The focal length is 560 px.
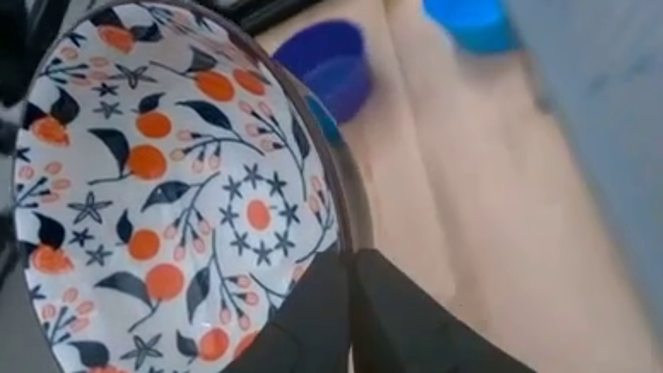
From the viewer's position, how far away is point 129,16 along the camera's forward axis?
5.51 inches

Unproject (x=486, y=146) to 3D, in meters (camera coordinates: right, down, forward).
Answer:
(0.121, -0.032, 0.446)

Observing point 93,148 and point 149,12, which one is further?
point 93,148

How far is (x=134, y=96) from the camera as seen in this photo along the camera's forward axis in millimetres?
158

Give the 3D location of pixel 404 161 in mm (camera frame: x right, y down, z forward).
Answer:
(61, -21, 479)

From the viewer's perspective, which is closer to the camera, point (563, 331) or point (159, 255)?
point (159, 255)

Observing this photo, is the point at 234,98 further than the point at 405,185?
No

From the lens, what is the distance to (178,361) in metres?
0.16

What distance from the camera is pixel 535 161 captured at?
1.374 feet

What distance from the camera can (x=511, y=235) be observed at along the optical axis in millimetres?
398

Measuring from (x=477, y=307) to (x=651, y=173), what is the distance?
0.615 ft

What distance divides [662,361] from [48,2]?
2.595 ft

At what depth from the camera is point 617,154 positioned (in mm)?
228

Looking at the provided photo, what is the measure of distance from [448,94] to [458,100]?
0.01 m

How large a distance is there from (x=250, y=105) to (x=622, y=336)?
0.935 ft

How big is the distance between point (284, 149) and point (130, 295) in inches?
2.65

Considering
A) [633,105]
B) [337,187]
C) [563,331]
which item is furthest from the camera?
[563,331]

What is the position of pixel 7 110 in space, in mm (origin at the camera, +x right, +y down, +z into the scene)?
(-362, -85, 591)

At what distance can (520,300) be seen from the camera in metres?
0.37

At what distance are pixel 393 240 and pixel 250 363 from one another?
0.38 meters

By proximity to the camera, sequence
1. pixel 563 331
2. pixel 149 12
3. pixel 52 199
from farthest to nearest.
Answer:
pixel 563 331
pixel 52 199
pixel 149 12

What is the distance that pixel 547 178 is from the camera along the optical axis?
1.336 feet

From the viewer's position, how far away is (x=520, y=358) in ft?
1.16
